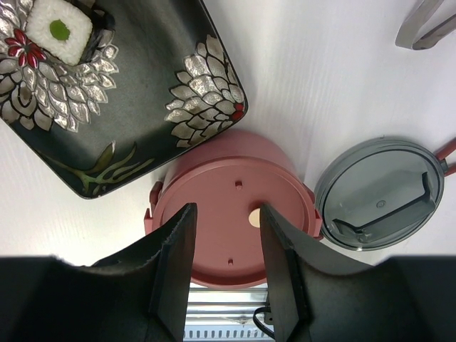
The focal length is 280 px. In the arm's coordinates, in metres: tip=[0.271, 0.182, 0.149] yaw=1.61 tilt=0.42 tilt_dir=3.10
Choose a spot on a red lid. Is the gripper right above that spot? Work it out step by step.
Red lid: at (230, 187)
Going straight down, the gripper lands at: (225, 154)
Gap right in the picture ≈ 0.004 m
Gap up in the picture ≈ -0.030 m
Picture right, in the arm's axes = (cos(yaw), sin(yaw)) = (cos(1.61), sin(1.61)) = (-0.039, 0.999)
Picture up, in the arm's axes = (-sin(yaw), cos(yaw)) = (-0.999, -0.039)
Move = gap right · picture right + gap up · picture up = 0.004 · (-0.039, 0.999) + (-0.030) · (-0.999, -0.039) = (0.030, 0.005) m
Goal = tip + move = (0.271, 0.182) + (0.030, 0.005) = (0.301, 0.187) m
Length of the move = √(0.030² + 0.005²) = 0.030 m
Lined up (within 0.02 m)? 0.030 ≥ 0.02, so no
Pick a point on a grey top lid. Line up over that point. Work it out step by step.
Grey top lid: at (380, 190)
Going straight down, the gripper lands at: (225, 154)
Gap right in the picture ≈ 0.172 m
Gap up in the picture ≈ -0.070 m
Picture right, in the arm's axes = (cos(yaw), sin(yaw)) = (cos(1.61), sin(1.61)) = (-0.039, 0.999)
Picture up, in the arm's axes = (-sin(yaw), cos(yaw)) = (-0.999, -0.039)
Move = gap right · picture right + gap up · picture up = 0.172 · (-0.039, 0.999) + (-0.070) · (-0.999, -0.039) = (0.063, 0.175) m
Goal = tip + move = (0.271, 0.182) + (0.063, 0.175) = (0.334, 0.357) m
Length of the move = √(0.063² + 0.175²) = 0.186 m
Lined up before moving (within 0.02 m)? 0.186 ≥ 0.02, so no
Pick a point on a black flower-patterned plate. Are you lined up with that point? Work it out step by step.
Black flower-patterned plate: at (105, 119)
Going straight down, the gripper lands at: (225, 154)
Gap right in the picture ≈ -0.109 m
Gap up in the picture ≈ 0.017 m
Picture right, in the arm's axes = (cos(yaw), sin(yaw)) = (cos(1.61), sin(1.61)) = (-0.039, 0.999)
Picture up, in the arm's axes = (-sin(yaw), cos(yaw)) = (-0.999, -0.039)
Move = gap right · picture right + gap up · picture up = -0.109 · (-0.039, 0.999) + 0.017 · (-0.999, -0.039) = (-0.013, -0.110) m
Goal = tip + move = (0.271, 0.182) + (-0.013, -0.110) = (0.258, 0.072) m
Length of the move = √((-0.013)² + (-0.110)²) = 0.111 m
Lined up (within 0.02 m)? 0.111 ≥ 0.02, so no
